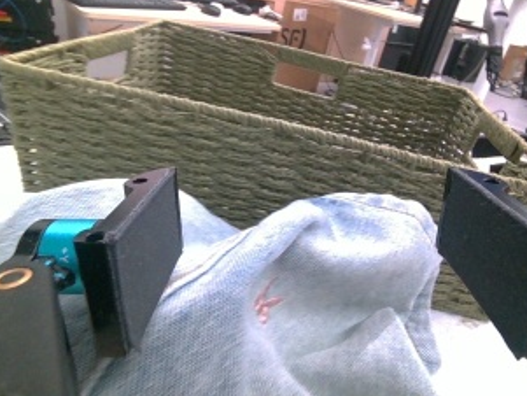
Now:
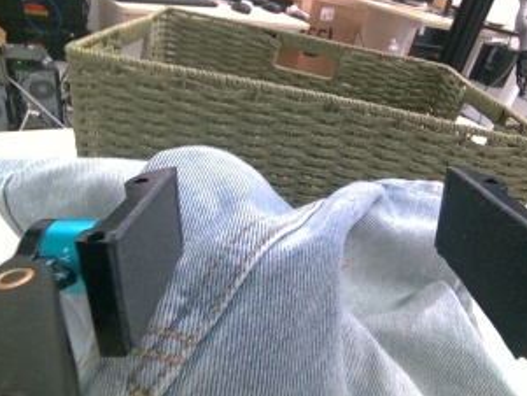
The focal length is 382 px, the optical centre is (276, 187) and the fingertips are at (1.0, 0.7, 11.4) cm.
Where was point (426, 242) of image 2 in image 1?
[369, 269]
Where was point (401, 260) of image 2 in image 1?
[344, 288]
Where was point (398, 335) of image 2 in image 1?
[337, 376]
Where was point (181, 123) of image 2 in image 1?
[119, 145]
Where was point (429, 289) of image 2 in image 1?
[376, 318]
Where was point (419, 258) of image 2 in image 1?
[364, 284]
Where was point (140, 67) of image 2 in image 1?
[78, 84]
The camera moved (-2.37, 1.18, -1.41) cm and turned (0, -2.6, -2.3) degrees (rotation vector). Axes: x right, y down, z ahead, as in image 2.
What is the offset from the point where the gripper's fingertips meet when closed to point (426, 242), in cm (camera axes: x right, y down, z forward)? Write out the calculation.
In image 1: (369, 269)
Lens distortion: small
With the camera's turn undone = (369, 269) rotated by (0, 2.6, 2.3) degrees = (384, 274)
Disparity in x = 384 − 426 = -42 px
Pixels from centre = 384 − 276 = 108 px
Depth = (focal length × move right − pixels from centre × move ahead) ÷ disparity = (382 × (-2.37) − 108 × (-1.41)) ÷ (-42) = (-905.34 − (-152.28)) ÷ (-42) = -753.06 ÷ (-42) = 17.9 cm
Right of the camera = (x − centre x) × depth ÷ focal length = (426 − 276) × 17.9 ÷ 382 = 7.0 cm
Down from the camera = (y − centre y) × depth ÷ focal length = (242 − 187) × 17.9 ÷ 382 = 2.6 cm
Offset = (right, down, depth) − fingertips = (7.0, 2.6, 17.9) − (1.0, 0.7, 11.4) = (6.0, 1.9, 6.5) cm
Between the fingers? no
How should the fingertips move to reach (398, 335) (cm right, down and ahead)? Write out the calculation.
In image 1: (337, 376)
Lens distortion: small
With the camera's turn undone = (337, 376) rotated by (0, 2.6, 2.3) degrees = (347, 380)
Disparity in x = 347 − 398 = -51 px
Pixels from centre = 347 − 276 = 71 px
Depth = (focal length × move right − pixels from centre × move ahead) ÷ disparity = (382 × (-2.37) − 71 × (-1.41)) ÷ (-51) = (-905.34 − (-100.11)) ÷ (-51) = -805.23 ÷ (-51) = 15.8 cm
Right of the camera = (x − centre x) × depth ÷ focal length = (398 − 276) × 15.8 ÷ 382 = 5.0 cm
Down from the camera = (y − centre y) × depth ÷ focal length = (335 − 187) × 15.8 ÷ 382 = 6.1 cm
Offset = (right, down, depth) − fingertips = (5.0, 6.1, 15.8) − (1.0, 0.7, 11.4) = (4.0, 5.4, 4.4) cm
Between the fingers? no
